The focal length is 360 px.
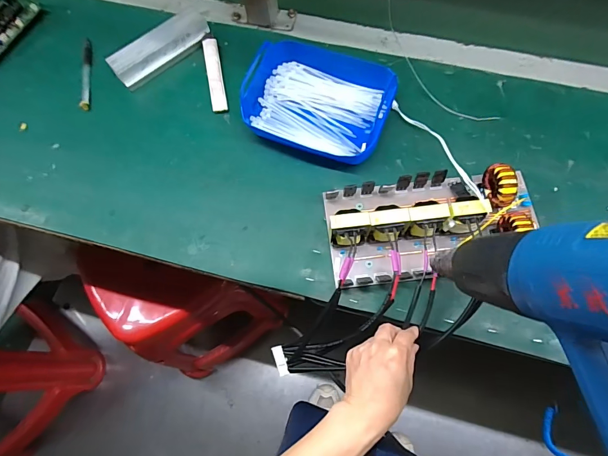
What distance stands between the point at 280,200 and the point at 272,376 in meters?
0.758

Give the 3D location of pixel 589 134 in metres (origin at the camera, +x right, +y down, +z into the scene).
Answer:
(0.394, -0.128, 0.496)

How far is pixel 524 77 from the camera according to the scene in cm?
53.2

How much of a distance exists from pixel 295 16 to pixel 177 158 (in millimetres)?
296

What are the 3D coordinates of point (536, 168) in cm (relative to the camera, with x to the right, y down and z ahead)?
(31.1, -7.9, 48.2)

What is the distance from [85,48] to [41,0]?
11.7 cm

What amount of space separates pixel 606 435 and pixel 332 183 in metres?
0.364

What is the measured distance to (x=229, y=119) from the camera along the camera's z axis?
53.5 cm

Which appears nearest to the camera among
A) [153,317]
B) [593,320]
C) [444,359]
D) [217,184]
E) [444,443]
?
[593,320]

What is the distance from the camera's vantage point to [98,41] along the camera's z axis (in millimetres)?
594

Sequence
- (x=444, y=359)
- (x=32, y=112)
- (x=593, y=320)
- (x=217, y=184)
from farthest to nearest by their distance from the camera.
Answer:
(x=444, y=359), (x=32, y=112), (x=217, y=184), (x=593, y=320)

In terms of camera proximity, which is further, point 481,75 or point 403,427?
point 403,427

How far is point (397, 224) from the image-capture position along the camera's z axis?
410 millimetres

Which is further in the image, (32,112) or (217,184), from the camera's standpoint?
(32,112)

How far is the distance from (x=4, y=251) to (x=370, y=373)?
2.443ft

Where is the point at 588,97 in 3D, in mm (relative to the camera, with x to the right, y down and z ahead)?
(400, -183, 509)

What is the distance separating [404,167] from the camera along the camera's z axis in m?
0.489

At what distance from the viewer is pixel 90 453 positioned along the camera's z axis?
3.727 ft

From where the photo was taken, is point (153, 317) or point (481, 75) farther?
point (153, 317)

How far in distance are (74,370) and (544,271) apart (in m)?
1.189

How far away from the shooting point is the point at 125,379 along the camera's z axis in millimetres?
1221

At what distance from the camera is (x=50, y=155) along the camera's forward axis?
52.9 centimetres

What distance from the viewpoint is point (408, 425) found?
3.312 feet
